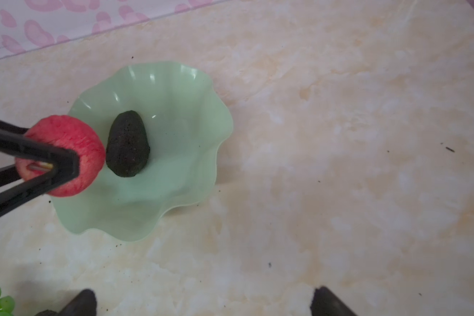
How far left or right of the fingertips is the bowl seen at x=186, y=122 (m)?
left 0.017 meters
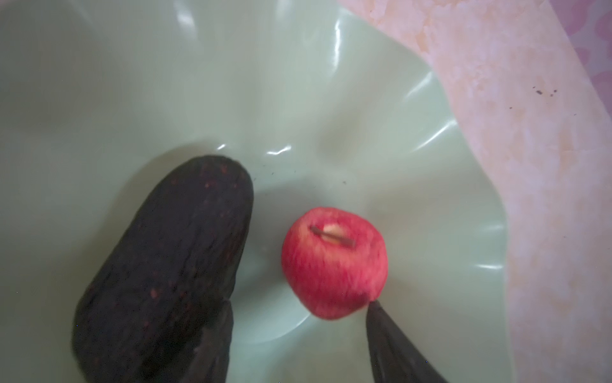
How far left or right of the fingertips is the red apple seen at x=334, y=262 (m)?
right 0.016 meters
